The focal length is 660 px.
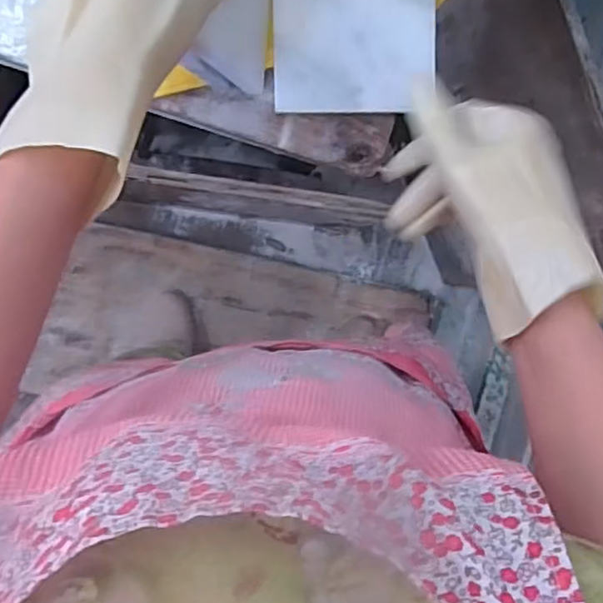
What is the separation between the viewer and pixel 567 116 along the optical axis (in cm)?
66.5

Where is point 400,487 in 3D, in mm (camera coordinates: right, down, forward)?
(31, 58, 209)

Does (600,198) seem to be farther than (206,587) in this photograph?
Yes

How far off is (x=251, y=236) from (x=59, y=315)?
36.2 centimetres

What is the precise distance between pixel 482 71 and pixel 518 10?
122mm

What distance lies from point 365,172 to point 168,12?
0.604 ft

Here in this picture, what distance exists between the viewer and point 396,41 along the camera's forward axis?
1.311ft

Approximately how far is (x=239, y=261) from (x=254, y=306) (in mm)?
86

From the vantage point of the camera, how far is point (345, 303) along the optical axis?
3.909 ft

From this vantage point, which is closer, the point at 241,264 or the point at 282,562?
the point at 282,562

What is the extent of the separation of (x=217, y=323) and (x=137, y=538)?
101.7cm

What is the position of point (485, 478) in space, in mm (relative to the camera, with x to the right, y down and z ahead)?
(62, 59, 223)

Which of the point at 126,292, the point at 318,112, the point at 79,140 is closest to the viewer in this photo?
the point at 79,140

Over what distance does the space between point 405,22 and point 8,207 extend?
26.4 centimetres

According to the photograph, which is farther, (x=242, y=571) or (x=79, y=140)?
(x=79, y=140)

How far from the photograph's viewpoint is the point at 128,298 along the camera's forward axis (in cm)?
112.7

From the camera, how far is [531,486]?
0.218 meters

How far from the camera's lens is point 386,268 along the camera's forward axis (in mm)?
1226

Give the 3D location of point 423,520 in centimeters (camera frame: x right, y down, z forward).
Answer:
(3.6, 6.5, 19.7)

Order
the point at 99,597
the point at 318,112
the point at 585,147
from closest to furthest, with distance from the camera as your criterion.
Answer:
the point at 99,597 → the point at 318,112 → the point at 585,147

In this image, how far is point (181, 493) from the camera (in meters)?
0.175

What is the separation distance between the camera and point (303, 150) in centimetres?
41.5

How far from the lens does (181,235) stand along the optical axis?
3.876ft
